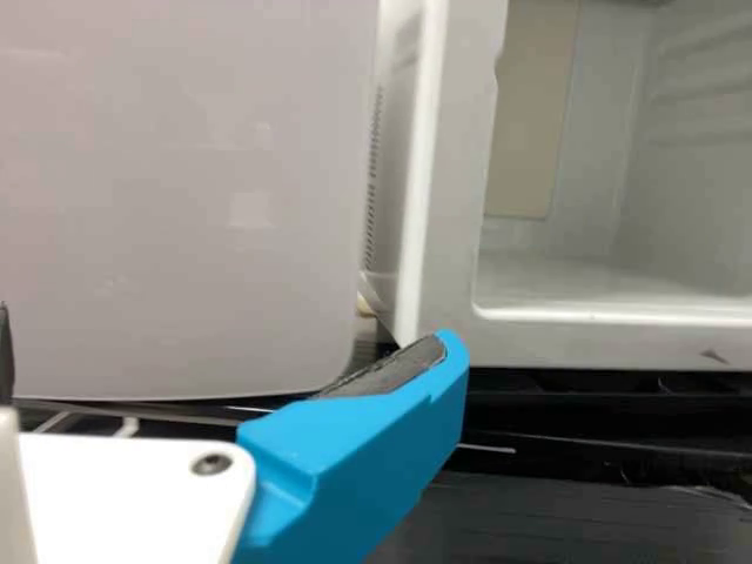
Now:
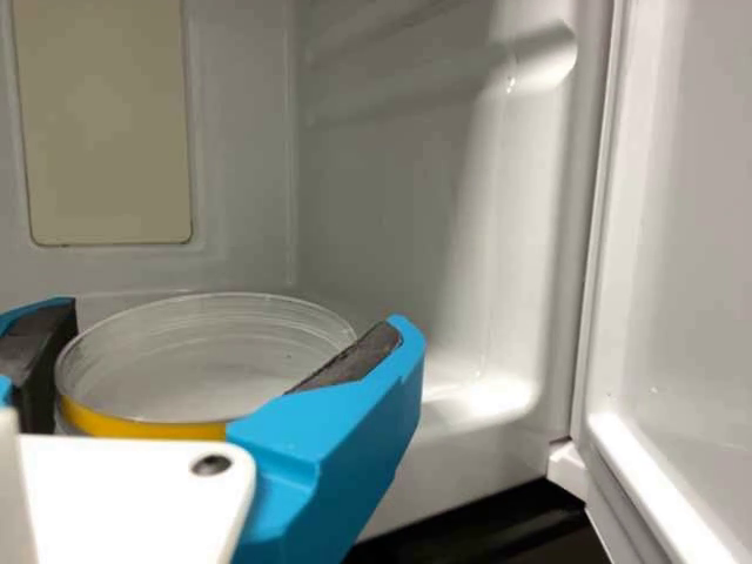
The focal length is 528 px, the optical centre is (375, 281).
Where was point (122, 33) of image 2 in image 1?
[534, 81]
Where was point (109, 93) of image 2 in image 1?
[520, 119]
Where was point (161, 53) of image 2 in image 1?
[555, 93]
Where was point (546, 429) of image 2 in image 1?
out of view
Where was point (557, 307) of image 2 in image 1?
out of view
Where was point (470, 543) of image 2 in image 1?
out of view
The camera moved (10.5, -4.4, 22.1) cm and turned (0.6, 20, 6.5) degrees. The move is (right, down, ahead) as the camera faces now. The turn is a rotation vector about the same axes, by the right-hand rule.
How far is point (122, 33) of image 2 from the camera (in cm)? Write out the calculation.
Same point in image 1: (534, 81)
Lens distortion: small
Without the rotation = (534, 81) rotated by (-0.6, -20, -6.5) degrees = (323, 88)
Parallax in x = 323 − 122 = 201 px
Pixels from centre = 323 − 375 = -52 px
Depth = (focal length × move right − pixels from centre × move ahead) / parallax = (528 × 10.5 − (-52) × 22.1) / 201 = (5544 − (-1149.2)) / 201 = 6693.2 / 201 = 33.3 cm
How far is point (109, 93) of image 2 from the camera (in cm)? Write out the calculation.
Same point in image 1: (520, 119)
Lens distortion: small
Without the rotation = (520, 119) rotated by (-0.6, -20, -6.5) degrees = (314, 125)
Parallax in x = 314 − 109 = 205 px
Pixels from centre = 314 − 375 = -61 px
Depth = (focal length × move right − pixels from centre × move ahead) / parallax = (528 × 10.5 − (-61) × 22.1) / 205 = (5544 − (-1348.1)) / 205 = 6892.1 / 205 = 33.6 cm
